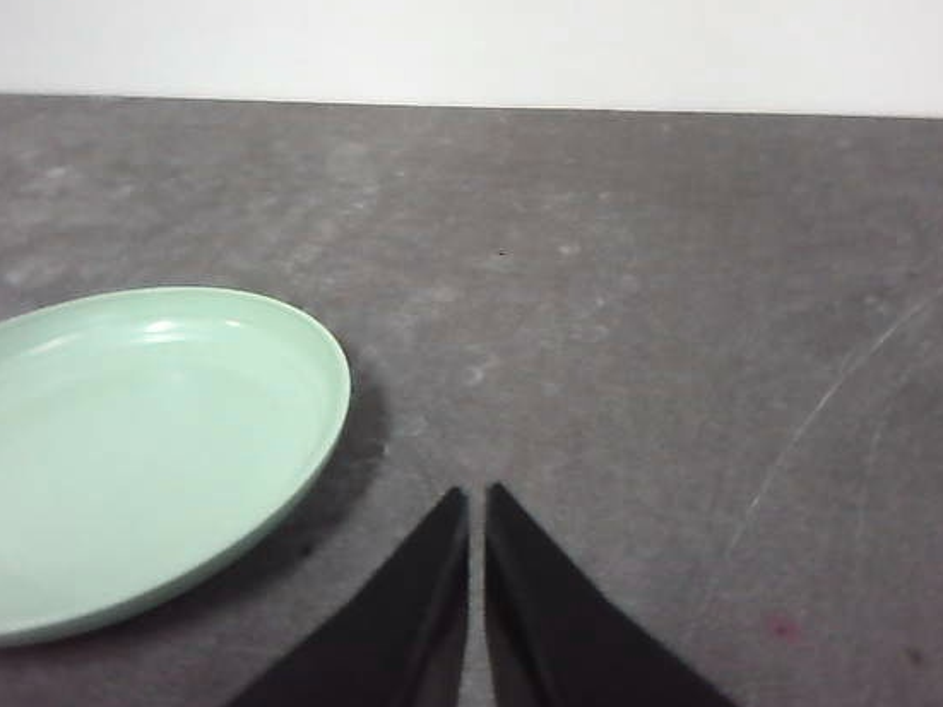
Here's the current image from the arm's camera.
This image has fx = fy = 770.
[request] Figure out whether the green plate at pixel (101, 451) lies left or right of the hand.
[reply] left
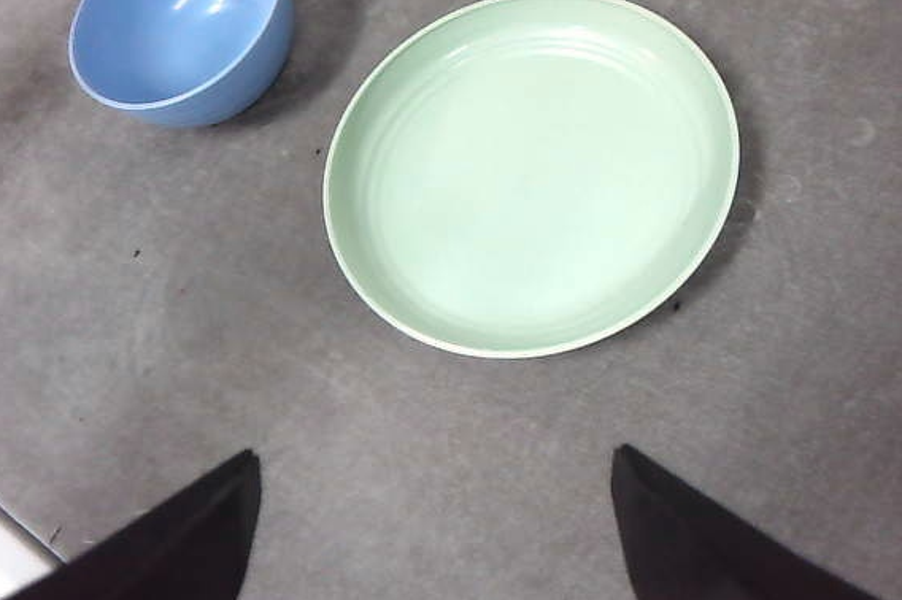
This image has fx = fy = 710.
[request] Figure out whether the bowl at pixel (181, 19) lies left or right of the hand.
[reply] left
